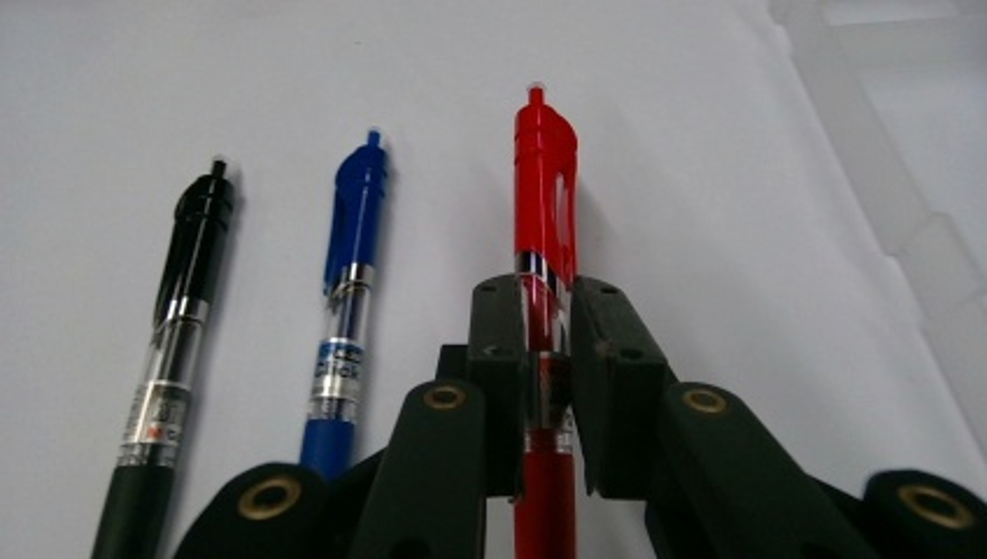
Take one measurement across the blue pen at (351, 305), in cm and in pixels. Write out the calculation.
Actual size: about 1.1 cm
Edges: (327, 302), (366, 307)
Apparent size = sqrt((366 - 327)^2 + (307 - 302)^2) = 39 px
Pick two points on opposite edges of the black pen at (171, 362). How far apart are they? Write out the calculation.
Actual size: about 1.2 cm
Edges: (147, 357), (194, 368)
Apparent size = sqrt((194 - 147)^2 + (368 - 357)^2) = 48 px
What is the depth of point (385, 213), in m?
0.160
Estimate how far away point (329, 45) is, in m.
0.200
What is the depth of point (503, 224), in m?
0.155
